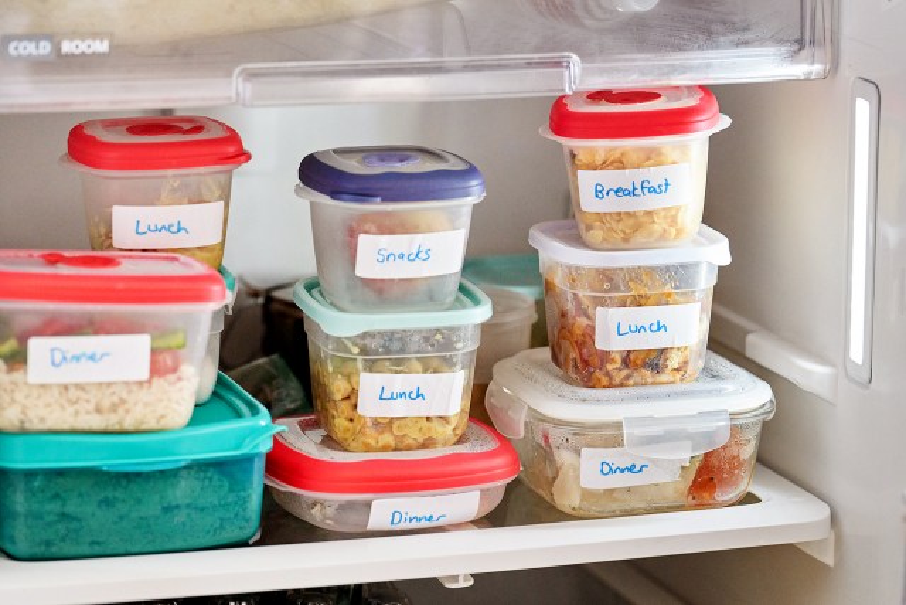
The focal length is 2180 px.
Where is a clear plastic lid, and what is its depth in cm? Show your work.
Position in the image: (630, 407)
Edges: (489, 396), (772, 413)
Apparent size = √((772 - 489)² + (413 - 396)²) = 284 px
True size ≈ 17.9 cm
Depth = focal length × true size / apparent size = 2180 × 17.9 / 284 = 137.4 cm
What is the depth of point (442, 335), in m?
1.346
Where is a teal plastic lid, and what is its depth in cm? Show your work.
Position in the image: (368, 322)
Edges: (299, 308), (490, 312)
Apparent size = √((490 - 299)² + (312 - 308)²) = 191 px
True size ≈ 11.7 cm
Depth = focal length × true size / apparent size = 2180 × 11.7 / 191 = 133.5 cm
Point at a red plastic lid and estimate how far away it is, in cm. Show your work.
Position in the image: (387, 469)
Edges: (268, 461), (517, 464)
Apparent size = √((517 - 268)² + (464 - 461)²) = 249 px
True size ≈ 15.3 cm
Depth = focal length × true size / apparent size = 2180 × 15.3 / 249 = 134.0 cm
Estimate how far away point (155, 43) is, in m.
1.256
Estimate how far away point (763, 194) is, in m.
1.463
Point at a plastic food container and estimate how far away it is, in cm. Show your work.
Position in the image: (630, 437)
Edges: (494, 425), (758, 445)
Apparent size = √((758 - 494)² + (445 - 425)²) = 265 px
True size ≈ 16.7 cm
Depth = focal length × true size / apparent size = 2180 × 16.7 / 265 = 137.4 cm
